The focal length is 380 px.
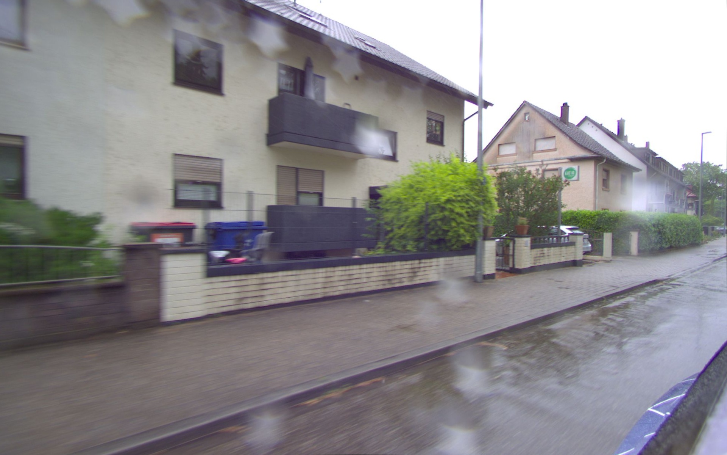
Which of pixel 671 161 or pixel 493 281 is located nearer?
pixel 493 281

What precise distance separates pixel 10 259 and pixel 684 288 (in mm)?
12849

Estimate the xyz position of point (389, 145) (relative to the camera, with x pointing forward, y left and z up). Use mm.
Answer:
(15072, -1233, 3008)

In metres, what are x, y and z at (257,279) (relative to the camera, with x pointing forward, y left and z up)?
(5.69, 1.54, -0.82)

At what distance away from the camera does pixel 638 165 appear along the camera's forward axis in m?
31.4

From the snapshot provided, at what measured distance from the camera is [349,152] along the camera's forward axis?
11.9 meters

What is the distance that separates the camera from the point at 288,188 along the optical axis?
36.8ft

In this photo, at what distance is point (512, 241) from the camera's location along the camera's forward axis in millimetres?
10861

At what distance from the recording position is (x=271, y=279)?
5855 mm

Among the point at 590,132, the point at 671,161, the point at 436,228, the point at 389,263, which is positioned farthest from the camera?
the point at 671,161

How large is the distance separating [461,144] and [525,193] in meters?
4.34

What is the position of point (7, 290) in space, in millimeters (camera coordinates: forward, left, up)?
(3907, 3648, -675)

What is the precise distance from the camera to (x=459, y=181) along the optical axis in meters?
8.76

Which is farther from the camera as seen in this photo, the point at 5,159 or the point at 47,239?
the point at 5,159

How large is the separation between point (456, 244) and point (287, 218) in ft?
14.5

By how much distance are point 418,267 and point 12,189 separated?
26.9 feet

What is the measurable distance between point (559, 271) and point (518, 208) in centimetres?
261

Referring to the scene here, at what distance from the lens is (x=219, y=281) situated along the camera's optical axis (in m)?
5.32

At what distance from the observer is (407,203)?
9228 mm

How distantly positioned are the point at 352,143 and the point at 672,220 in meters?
20.4

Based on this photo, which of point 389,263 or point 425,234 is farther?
point 425,234

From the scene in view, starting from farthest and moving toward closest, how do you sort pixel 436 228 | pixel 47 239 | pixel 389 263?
pixel 436 228 > pixel 389 263 > pixel 47 239

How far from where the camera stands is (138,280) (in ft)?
15.2
